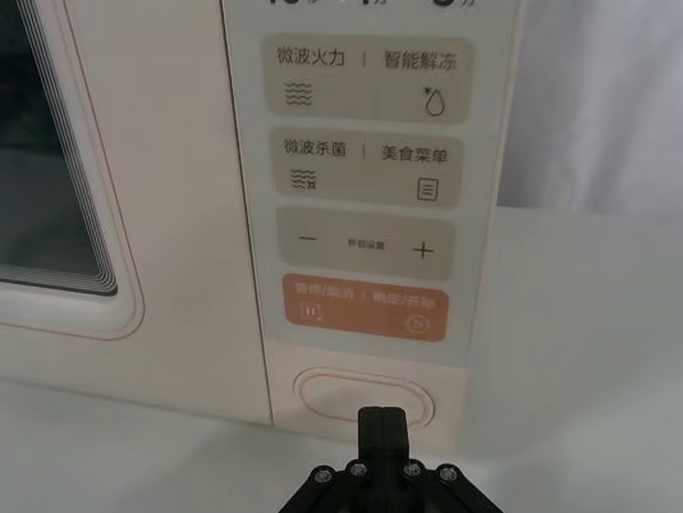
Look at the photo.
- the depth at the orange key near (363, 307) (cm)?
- 18.0 cm
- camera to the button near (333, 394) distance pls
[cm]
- 20.8 cm
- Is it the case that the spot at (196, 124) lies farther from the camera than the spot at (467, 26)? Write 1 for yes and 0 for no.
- 1
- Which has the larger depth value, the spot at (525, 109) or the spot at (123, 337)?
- The spot at (525, 109)
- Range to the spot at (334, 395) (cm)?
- 20.8 cm
